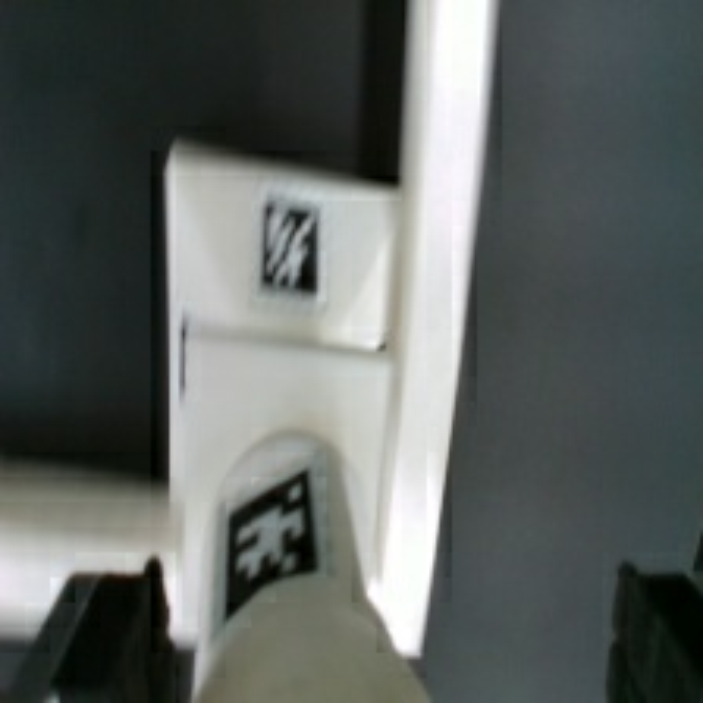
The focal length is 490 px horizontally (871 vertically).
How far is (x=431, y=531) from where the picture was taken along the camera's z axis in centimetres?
19.3

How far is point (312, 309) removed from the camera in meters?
0.175

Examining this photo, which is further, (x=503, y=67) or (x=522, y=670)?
(x=522, y=670)

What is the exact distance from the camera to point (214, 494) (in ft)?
0.531

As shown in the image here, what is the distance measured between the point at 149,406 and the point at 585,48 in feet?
0.631

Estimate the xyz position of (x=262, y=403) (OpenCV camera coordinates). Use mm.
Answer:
(-31, 11, 163)

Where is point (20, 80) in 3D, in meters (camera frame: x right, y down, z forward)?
(-0.118, -0.053, 0.174)

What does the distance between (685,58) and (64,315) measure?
0.255 m

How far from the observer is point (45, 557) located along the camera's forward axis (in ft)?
0.585

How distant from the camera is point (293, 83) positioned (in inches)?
7.33

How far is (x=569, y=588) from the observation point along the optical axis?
24.5 centimetres

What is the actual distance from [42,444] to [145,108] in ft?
0.286

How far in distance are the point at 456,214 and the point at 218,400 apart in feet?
0.287

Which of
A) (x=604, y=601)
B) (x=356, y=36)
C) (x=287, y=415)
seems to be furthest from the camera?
(x=604, y=601)

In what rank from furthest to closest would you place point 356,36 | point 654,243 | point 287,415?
point 654,243, point 356,36, point 287,415

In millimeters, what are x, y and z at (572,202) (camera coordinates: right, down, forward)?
(91, -34, 209)

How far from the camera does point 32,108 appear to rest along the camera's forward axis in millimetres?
176

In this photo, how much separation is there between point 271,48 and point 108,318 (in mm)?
86

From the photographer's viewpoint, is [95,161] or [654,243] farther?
[654,243]

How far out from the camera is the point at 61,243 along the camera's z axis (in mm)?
185

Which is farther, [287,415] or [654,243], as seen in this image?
[654,243]

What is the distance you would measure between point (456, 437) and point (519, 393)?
0.099ft

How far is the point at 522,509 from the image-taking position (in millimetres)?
233
